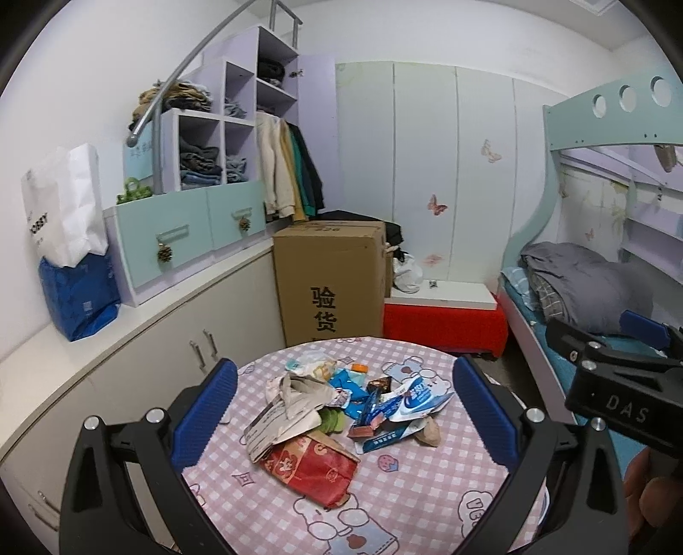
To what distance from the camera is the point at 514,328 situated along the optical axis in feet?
4.159

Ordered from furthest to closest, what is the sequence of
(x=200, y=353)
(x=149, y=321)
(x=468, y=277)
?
(x=468, y=277), (x=200, y=353), (x=149, y=321)

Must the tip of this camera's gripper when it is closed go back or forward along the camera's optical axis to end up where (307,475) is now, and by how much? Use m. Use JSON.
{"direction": "forward", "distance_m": 0.121}

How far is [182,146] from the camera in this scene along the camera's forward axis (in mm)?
676

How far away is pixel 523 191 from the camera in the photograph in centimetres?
131.5

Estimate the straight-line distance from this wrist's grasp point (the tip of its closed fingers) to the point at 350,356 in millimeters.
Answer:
405

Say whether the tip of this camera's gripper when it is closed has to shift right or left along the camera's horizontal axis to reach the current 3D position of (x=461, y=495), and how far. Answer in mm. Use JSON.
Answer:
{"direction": "right", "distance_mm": 149}

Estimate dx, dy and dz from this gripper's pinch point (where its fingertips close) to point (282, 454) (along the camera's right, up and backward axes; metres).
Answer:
(-0.075, -0.173, -0.139)

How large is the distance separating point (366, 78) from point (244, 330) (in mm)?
1614

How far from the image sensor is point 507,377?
1.281 m

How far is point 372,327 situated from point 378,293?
6.36 inches

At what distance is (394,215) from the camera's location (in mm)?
1611

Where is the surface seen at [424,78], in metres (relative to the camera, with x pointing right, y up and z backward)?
(0.503, 1.291, -1.204)

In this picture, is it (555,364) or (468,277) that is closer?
(555,364)

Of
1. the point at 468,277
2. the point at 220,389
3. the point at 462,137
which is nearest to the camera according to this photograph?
the point at 220,389

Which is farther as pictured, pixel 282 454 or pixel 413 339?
pixel 413 339

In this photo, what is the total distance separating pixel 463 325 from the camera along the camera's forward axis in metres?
1.390

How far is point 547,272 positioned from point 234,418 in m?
1.499

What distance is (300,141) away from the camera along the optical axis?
1334 mm

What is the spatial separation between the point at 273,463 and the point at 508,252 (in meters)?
1.744

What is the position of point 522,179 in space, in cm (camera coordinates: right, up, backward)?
(114.1, 67.6, -128.7)

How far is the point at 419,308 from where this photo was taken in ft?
4.748

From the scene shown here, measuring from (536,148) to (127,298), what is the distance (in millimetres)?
2171

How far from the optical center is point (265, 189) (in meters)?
1.128

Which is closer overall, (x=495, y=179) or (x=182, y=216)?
(x=182, y=216)

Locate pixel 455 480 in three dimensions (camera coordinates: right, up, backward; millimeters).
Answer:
(146, -254, -248)

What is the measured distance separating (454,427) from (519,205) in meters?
1.585
